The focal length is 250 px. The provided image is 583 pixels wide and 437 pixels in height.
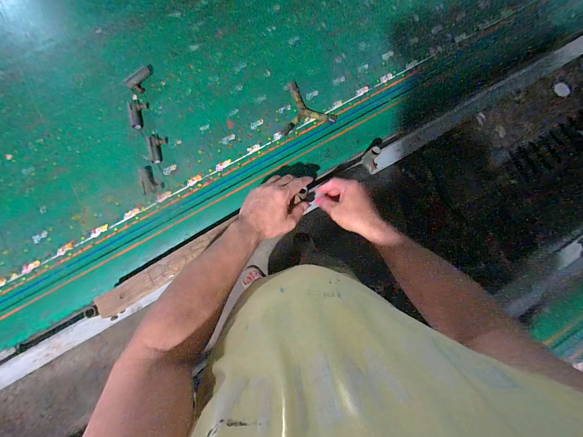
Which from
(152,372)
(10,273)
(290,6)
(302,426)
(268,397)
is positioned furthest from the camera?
(290,6)

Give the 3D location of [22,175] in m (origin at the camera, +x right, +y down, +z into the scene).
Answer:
(-0.593, -0.094, 0.548)

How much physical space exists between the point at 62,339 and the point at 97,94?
0.551 m

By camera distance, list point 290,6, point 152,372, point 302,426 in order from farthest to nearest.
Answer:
point 290,6, point 152,372, point 302,426

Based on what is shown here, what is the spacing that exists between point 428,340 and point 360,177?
1.286 ft

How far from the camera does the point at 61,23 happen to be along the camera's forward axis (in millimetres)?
613

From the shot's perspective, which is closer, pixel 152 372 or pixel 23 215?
pixel 152 372

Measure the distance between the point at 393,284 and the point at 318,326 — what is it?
0.786 feet

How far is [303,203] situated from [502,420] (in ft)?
1.281

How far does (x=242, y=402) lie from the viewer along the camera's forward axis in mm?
216

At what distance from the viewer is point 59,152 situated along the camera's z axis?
0.556 m

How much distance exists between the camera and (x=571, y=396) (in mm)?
196

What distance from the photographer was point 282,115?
59.1 cm

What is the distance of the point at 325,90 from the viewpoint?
608mm

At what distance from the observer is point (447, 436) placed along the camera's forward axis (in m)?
0.167

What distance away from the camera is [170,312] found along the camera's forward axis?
0.320 meters

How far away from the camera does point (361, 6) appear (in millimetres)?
631

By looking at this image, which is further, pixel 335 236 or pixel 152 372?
pixel 335 236

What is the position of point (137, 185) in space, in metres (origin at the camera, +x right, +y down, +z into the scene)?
(-0.340, -0.074, 0.548)

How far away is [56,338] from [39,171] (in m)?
0.361

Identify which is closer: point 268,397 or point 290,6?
point 268,397

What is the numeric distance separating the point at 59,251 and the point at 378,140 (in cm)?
75.3

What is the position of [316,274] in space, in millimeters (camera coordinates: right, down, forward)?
(38, 87, 387)
